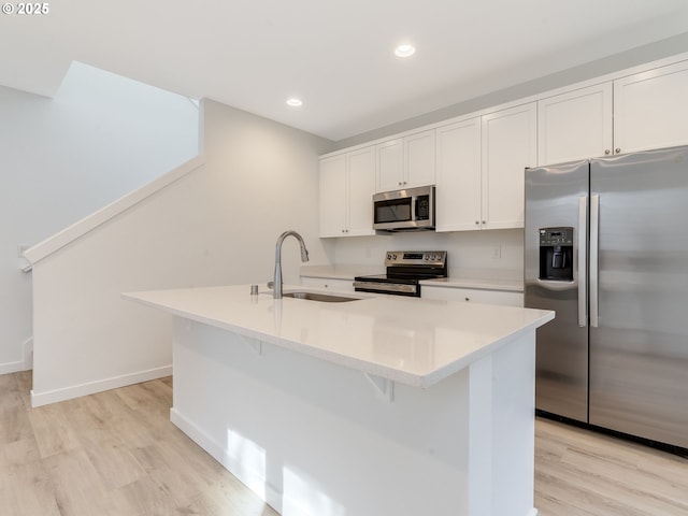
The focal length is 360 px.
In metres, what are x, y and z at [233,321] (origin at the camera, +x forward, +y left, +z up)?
(1.32, 0.41, -0.24)

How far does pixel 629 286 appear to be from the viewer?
6.80 ft

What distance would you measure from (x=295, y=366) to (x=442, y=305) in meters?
0.76

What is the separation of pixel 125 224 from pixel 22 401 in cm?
152

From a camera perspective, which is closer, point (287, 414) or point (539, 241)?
point (287, 414)

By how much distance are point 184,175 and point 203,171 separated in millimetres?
196

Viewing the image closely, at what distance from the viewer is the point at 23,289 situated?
3332mm

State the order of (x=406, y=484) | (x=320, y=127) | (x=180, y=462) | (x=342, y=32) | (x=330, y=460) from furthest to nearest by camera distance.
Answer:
(x=320, y=127) → (x=342, y=32) → (x=180, y=462) → (x=330, y=460) → (x=406, y=484)

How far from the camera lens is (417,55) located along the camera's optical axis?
267cm

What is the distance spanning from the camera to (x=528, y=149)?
2793mm

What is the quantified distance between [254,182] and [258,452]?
2853 millimetres

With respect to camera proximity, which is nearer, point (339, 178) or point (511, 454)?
point (511, 454)

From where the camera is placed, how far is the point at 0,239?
320 cm

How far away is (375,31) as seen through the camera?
2.39 metres

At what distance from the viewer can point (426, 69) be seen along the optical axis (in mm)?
2879

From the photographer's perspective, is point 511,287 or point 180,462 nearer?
point 180,462

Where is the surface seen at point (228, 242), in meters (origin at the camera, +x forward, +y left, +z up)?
(3.67, 1.20, 0.16)

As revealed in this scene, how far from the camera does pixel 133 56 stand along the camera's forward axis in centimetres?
271

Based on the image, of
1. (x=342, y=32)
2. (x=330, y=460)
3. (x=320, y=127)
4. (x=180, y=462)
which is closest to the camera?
(x=330, y=460)

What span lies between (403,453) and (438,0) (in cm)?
237

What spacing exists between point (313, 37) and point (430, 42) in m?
0.82

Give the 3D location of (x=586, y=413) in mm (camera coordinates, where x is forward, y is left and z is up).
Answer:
(2227, -1520, -974)

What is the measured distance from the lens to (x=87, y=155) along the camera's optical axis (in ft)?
12.0
